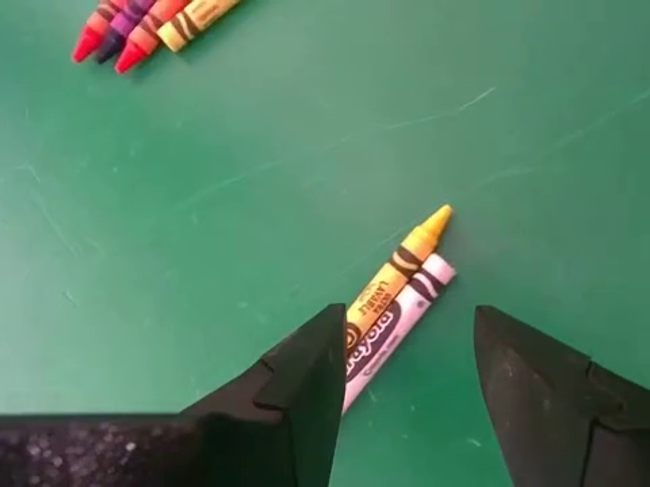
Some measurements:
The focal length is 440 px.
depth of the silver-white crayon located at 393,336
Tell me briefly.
121 mm.
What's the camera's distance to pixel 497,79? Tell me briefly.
Roughly 129 mm from the viewpoint.
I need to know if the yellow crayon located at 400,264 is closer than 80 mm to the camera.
No.
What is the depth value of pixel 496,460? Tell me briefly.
The camera is 115 mm from pixel 496,460.
